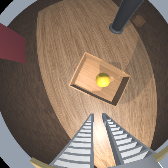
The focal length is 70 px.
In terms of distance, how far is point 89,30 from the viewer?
0.342 meters

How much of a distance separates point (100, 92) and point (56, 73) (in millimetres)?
254

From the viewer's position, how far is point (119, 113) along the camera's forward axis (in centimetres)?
35.5

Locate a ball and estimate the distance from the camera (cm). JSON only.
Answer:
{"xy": [103, 79], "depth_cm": 28.5}

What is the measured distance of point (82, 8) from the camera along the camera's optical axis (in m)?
0.333

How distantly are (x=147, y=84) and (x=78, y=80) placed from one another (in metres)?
0.429

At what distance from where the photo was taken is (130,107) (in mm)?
348

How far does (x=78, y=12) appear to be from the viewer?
1.107ft

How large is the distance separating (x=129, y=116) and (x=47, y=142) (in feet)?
7.372

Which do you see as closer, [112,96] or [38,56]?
[112,96]

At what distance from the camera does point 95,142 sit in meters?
0.379

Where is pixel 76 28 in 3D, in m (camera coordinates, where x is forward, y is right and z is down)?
(0.347, -0.059, -0.334)

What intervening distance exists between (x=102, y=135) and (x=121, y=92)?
12.21 inches

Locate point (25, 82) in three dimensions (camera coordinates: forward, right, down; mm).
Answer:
(1321, -1371, -44)

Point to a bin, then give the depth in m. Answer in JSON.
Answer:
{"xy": [90, 83], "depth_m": 0.356}

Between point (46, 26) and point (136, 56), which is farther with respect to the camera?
point (46, 26)

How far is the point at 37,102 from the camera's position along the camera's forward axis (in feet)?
4.319

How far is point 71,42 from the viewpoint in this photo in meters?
0.354
